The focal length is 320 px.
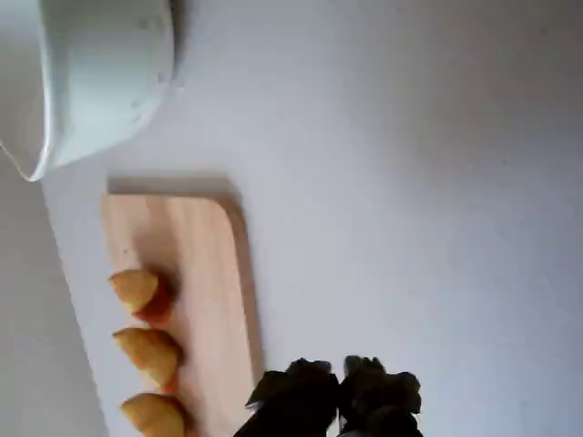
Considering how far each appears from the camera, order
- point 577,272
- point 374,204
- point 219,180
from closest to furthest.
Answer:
point 577,272, point 374,204, point 219,180

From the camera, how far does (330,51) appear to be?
0.108 meters

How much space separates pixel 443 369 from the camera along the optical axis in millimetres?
115

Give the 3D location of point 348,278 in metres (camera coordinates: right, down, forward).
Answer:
(0.034, 0.016, 0.129)

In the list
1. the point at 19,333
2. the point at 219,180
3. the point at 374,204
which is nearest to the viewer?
the point at 374,204

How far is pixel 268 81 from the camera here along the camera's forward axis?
0.418 ft

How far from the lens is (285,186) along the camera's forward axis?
0.447 ft

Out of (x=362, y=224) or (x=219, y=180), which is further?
(x=219, y=180)

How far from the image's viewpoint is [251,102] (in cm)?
13.5

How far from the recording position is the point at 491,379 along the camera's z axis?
105 millimetres

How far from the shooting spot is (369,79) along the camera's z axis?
10.3 cm

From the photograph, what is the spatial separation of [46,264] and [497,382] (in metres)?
0.460

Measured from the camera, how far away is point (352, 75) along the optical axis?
106mm

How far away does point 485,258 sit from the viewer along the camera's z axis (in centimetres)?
9.6

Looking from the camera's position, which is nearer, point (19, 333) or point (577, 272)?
point (577, 272)

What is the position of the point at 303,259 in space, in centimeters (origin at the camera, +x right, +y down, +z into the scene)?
(1.7, 0.9, 14.2)

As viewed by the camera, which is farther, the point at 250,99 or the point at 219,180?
the point at 219,180

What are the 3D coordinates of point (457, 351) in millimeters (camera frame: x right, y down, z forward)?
(66, 39, 110)

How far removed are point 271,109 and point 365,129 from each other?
0.138 feet

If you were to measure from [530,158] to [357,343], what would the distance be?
0.296ft

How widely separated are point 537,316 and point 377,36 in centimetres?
9.6

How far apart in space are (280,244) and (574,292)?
101 millimetres

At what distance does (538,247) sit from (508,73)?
47 mm
